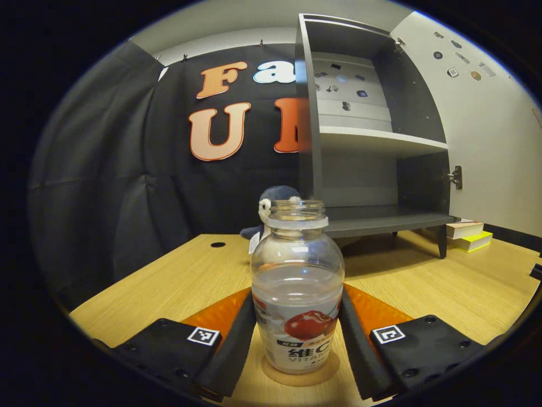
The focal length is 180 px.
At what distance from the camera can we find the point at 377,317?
0.072 m

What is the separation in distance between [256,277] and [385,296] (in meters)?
0.286

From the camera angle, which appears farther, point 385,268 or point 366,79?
point 366,79

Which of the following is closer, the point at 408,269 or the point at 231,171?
the point at 408,269

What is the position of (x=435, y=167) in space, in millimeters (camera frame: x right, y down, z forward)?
(433, -116, 322)

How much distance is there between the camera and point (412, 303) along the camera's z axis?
0.192 m

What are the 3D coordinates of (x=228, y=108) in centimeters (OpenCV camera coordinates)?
(-22.0, -51.8, 75.4)

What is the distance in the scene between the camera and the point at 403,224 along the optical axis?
0.280m

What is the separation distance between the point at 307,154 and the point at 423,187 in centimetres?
37.8

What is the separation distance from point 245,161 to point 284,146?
181 mm

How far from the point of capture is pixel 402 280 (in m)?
0.273

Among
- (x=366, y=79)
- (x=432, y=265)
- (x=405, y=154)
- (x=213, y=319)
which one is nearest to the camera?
(x=213, y=319)

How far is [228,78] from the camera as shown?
753mm

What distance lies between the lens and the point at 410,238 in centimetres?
50.3

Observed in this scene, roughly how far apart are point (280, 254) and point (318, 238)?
0.085 ft

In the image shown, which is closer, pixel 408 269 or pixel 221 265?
pixel 408 269

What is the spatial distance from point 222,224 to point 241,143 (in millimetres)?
426

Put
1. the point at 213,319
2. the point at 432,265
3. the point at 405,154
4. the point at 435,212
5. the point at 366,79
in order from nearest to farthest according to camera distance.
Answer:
the point at 213,319 < the point at 432,265 < the point at 435,212 < the point at 405,154 < the point at 366,79

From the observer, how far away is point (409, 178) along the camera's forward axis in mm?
461

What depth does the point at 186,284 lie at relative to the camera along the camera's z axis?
13.39 inches

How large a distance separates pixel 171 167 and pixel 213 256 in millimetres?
599

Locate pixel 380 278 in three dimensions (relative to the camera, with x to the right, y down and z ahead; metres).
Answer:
(0.230, 0.186, 0.303)

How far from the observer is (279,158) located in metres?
0.743
